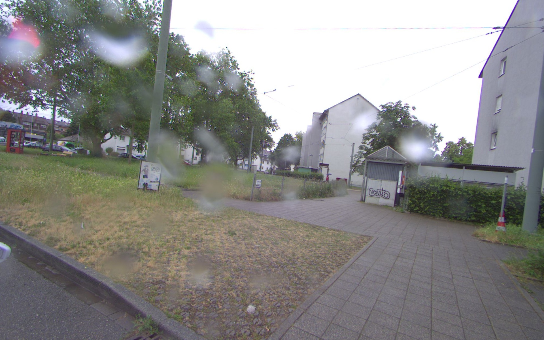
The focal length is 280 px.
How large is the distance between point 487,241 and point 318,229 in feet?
15.7

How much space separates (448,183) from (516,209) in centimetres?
240

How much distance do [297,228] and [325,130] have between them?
5259 cm

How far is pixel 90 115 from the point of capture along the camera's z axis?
86.1 ft

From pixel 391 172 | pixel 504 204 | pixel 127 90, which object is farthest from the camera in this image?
pixel 127 90

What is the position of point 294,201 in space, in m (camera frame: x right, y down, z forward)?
(1.07, 1.11, 13.84)

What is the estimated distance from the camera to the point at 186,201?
9.55 m

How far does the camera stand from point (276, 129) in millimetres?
48129

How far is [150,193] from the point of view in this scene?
29.1 feet

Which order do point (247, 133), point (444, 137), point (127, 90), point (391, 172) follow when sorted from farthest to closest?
point (444, 137), point (247, 133), point (127, 90), point (391, 172)

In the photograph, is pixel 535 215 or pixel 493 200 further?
pixel 493 200

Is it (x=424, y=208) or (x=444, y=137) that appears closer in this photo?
(x=424, y=208)

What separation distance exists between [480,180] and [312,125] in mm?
53821

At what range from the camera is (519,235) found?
8.07 m

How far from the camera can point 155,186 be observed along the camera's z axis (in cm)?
921

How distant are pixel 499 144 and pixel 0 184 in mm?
26083

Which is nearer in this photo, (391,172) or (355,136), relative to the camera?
(391,172)

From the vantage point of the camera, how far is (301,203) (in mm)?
12940

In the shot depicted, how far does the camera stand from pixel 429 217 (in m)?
12.0

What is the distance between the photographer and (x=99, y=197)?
733 cm

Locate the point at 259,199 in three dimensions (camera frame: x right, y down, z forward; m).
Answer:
(-0.60, 0.90, 12.26)

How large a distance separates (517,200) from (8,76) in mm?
37182

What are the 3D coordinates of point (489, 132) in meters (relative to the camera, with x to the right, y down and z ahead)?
(16.66, -3.32, 21.51)
